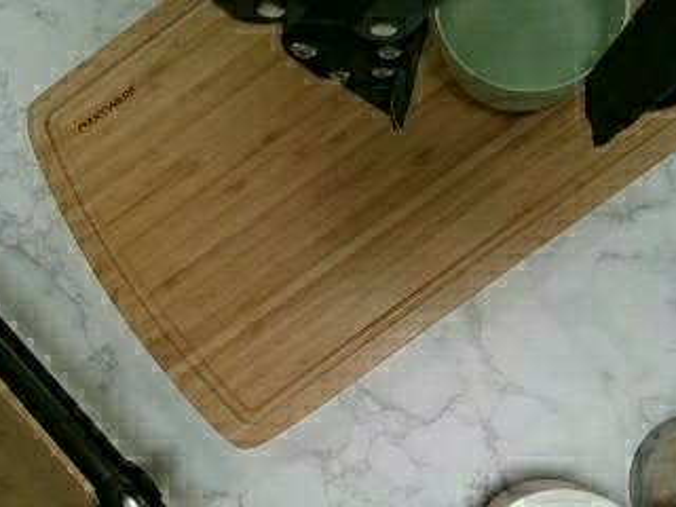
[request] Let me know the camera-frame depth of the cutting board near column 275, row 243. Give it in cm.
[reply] 44.4
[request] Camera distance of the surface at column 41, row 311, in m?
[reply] 0.478
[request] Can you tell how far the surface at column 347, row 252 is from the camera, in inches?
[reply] 17.2
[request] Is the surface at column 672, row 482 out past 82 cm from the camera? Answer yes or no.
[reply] No
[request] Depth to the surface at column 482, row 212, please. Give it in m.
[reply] 0.428
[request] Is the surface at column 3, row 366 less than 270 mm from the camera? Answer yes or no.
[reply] No
